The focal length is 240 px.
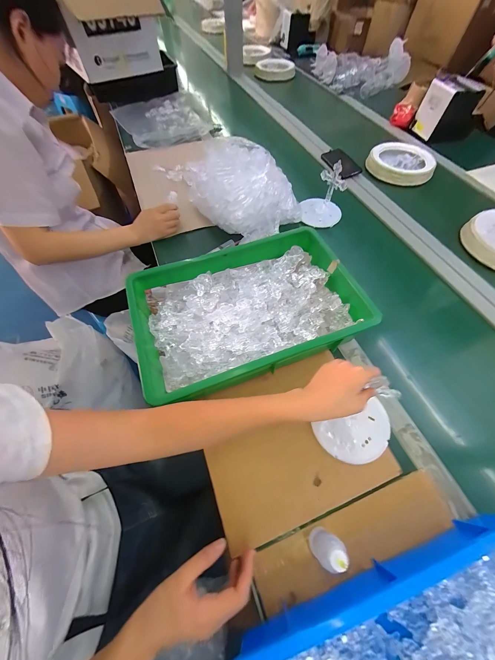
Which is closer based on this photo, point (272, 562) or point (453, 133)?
point (272, 562)

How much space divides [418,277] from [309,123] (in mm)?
1182

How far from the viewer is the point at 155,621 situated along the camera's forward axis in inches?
10.12

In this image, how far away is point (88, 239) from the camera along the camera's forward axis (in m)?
0.564

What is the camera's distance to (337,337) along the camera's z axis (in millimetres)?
401

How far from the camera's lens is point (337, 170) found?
614 millimetres

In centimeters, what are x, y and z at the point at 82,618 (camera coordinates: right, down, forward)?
(-22.2, 38.8, 32.0)

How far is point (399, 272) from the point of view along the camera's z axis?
0.790m

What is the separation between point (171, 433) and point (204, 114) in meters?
1.392

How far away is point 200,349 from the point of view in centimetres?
42.4

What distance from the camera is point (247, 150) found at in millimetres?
635

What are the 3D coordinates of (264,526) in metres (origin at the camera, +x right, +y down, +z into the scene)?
(0.023, 0.273, 0.331)

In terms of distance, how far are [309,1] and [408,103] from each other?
1331 mm

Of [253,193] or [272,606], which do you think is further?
[253,193]

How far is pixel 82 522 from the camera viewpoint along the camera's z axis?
34.5 cm

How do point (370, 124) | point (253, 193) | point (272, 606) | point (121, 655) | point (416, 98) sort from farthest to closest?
1. point (370, 124)
2. point (416, 98)
3. point (253, 193)
4. point (272, 606)
5. point (121, 655)

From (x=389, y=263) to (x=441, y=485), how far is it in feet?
2.086

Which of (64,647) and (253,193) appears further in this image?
(253,193)

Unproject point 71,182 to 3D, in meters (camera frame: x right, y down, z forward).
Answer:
(-0.462, -0.386, 0.625)

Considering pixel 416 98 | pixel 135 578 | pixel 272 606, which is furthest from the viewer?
pixel 416 98

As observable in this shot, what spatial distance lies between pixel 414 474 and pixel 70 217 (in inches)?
37.86

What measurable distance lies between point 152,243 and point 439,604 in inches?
33.44

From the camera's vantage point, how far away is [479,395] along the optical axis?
2.296ft
